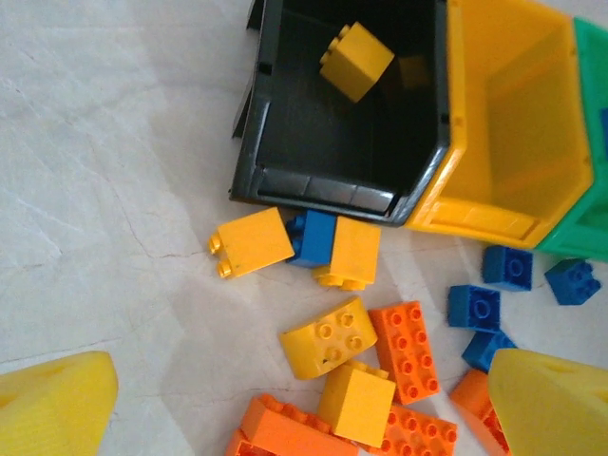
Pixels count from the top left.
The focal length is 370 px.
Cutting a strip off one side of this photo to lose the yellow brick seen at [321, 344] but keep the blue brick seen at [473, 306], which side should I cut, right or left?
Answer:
left
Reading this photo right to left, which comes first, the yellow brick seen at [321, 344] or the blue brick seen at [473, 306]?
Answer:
the blue brick
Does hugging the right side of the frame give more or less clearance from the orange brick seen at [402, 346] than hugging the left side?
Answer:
less
